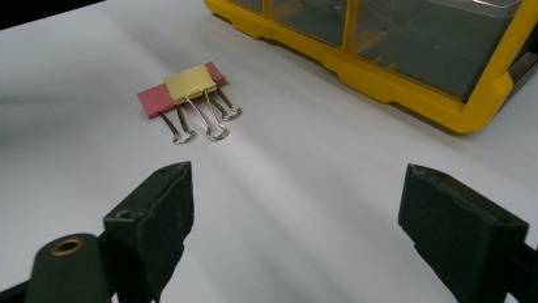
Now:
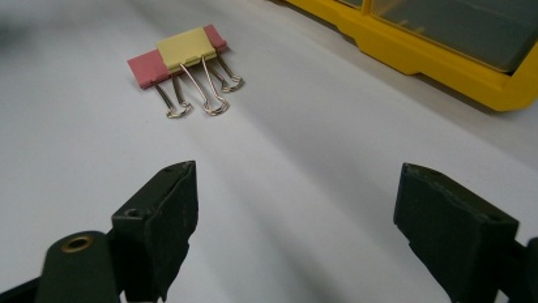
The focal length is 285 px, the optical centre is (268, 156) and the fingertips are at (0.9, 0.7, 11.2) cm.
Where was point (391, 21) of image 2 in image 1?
[367, 58]
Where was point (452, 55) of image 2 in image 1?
[419, 86]
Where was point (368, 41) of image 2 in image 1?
[349, 74]
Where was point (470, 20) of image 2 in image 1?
[431, 58]
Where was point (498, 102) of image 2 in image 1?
[458, 125]
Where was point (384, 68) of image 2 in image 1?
[364, 98]
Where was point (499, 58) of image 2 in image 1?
[456, 88]
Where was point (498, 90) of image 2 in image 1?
[457, 115]
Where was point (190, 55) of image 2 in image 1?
[194, 88]
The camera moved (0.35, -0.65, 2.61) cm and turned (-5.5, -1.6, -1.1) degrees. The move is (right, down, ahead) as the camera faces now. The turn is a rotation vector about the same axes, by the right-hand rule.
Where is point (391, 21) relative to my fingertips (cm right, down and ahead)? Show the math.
Match in image 1: (367, 58)
Lens distortion: small
Without the rotation = (367, 58) rotated by (5.5, 1.6, 1.1) degrees = (382, 27)
Disparity in x = 382 - 391 = -9 px, too small to triangulate
Depth ~ 22.3 cm
Right of the camera ~ 9.7 cm
Down from the camera ~ -10.7 cm
From the fingertips = (right, down, depth) - fingertips = (9.7, -10.7, 22.3) - (0.9, 0.7, 11.2) = (8.8, -11.4, 11.1) cm
Between the fingers? no
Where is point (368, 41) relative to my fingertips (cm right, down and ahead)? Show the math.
Match in image 1: (349, 74)
Lens distortion: small
Without the rotation = (349, 74) rotated by (5.5, 1.6, 1.1) degrees = (362, 44)
Disparity in x = 362 - 368 = -6 px, too small to triangulate
Depth ~ 23.4 cm
Right of the camera ~ 8.3 cm
Down from the camera ~ -9.6 cm
From the fingertips = (right, down, depth) - fingertips = (8.3, -9.6, 23.4) - (0.9, 0.7, 11.2) = (7.4, -10.3, 12.2) cm
Between the fingers? no
